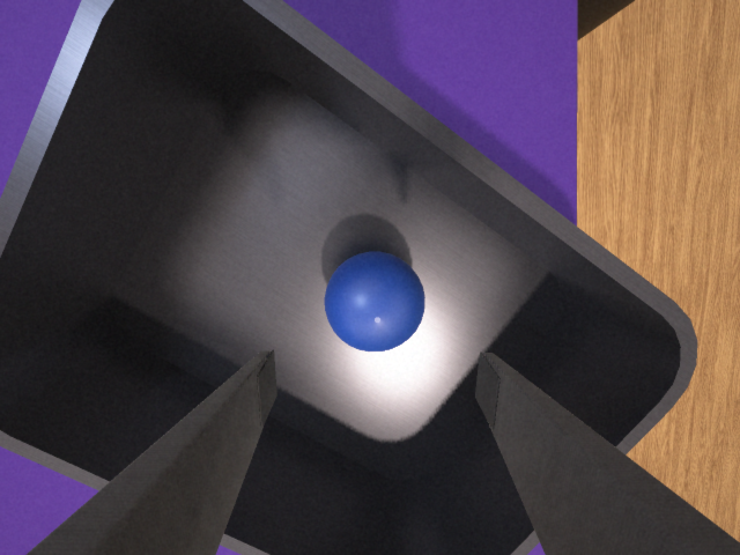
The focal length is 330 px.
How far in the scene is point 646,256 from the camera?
1162 millimetres

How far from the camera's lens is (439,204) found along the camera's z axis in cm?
20.4

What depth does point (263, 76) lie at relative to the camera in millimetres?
184

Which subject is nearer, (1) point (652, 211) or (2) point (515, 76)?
(2) point (515, 76)

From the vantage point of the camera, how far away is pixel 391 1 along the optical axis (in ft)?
0.590

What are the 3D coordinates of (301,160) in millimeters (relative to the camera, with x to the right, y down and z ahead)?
(-41, -69, 195)

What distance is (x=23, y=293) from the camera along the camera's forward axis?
0.465ft

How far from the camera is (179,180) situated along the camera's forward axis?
196 mm

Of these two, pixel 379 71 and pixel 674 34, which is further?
pixel 674 34

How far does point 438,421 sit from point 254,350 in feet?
0.463

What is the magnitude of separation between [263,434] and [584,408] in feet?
0.630

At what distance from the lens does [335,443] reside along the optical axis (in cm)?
24.4

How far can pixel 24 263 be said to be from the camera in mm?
133

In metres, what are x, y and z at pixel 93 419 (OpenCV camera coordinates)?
(-0.138, 0.070, 0.165)

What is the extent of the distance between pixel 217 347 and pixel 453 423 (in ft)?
0.578

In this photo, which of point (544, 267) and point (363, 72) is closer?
point (363, 72)

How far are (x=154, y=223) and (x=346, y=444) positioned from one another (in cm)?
19.8

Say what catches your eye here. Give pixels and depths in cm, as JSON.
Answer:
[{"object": "bin", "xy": [234, 253], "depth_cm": 20.8}, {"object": "ball", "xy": [375, 302], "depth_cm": 16.0}]
